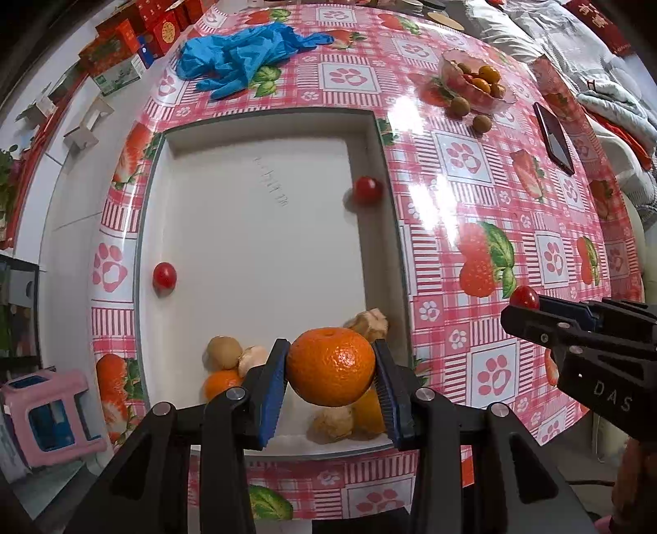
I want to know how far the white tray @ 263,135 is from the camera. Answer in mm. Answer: 219mm.
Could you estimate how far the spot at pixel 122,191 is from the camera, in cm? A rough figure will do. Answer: 18cm.
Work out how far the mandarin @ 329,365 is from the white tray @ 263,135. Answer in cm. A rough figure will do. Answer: 23cm.
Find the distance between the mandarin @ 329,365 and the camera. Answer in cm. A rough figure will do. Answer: 10cm.
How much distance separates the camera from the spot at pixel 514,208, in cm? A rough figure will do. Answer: 24cm.
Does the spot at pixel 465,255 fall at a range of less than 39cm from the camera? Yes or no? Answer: Yes.
